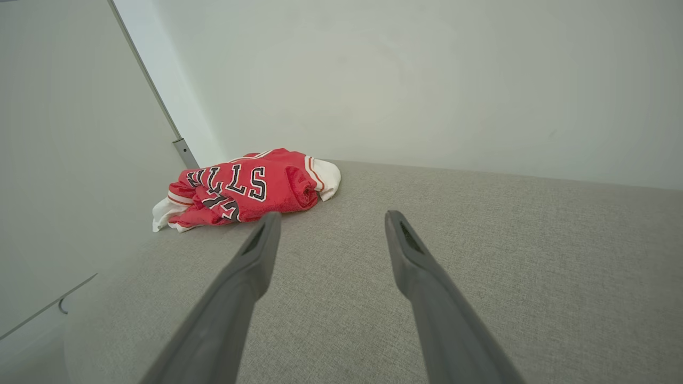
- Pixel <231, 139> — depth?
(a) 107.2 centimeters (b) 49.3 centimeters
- (a)
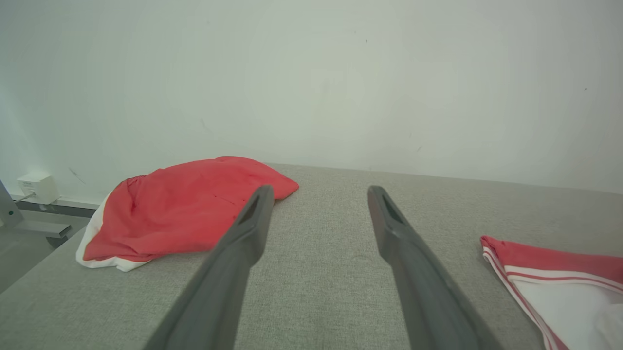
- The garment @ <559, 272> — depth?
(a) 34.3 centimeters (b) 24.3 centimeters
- (b)
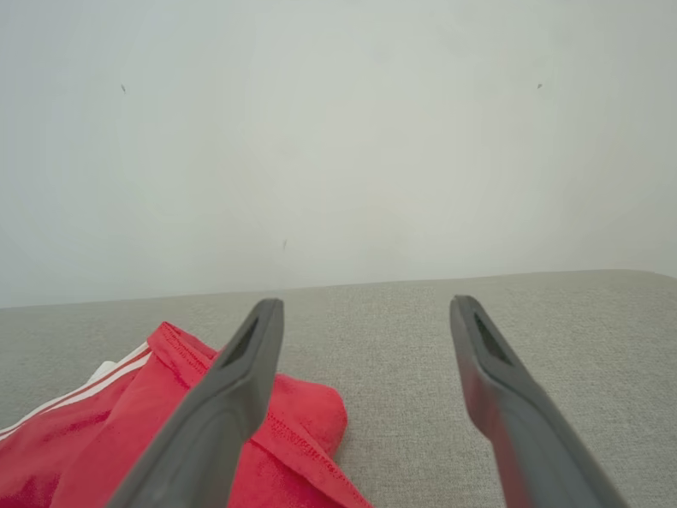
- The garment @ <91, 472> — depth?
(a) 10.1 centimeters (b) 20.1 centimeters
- (b)
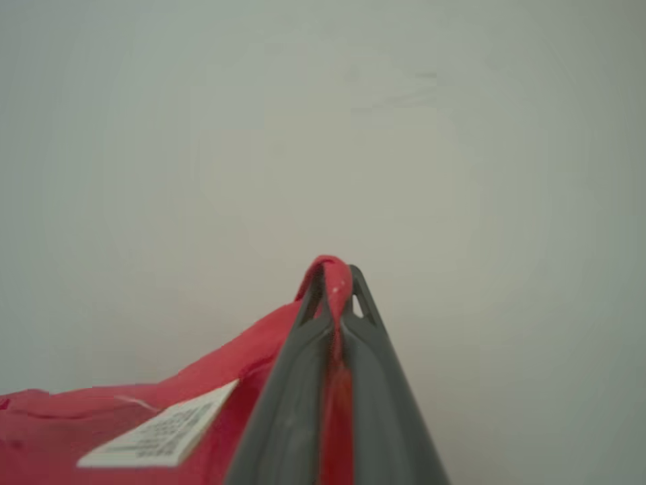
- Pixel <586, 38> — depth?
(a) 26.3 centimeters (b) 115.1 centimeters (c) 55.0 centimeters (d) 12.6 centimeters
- (a)
